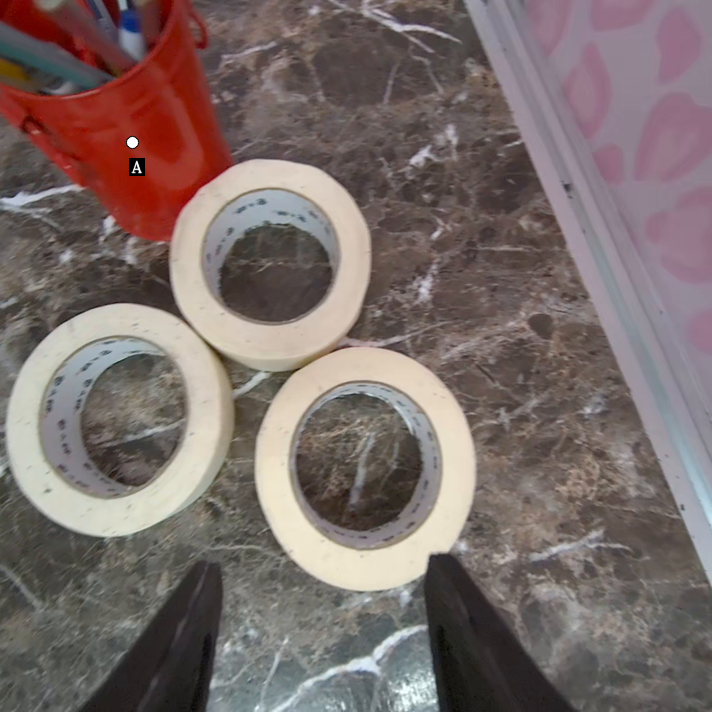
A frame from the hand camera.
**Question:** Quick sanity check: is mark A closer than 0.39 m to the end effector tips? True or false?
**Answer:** true

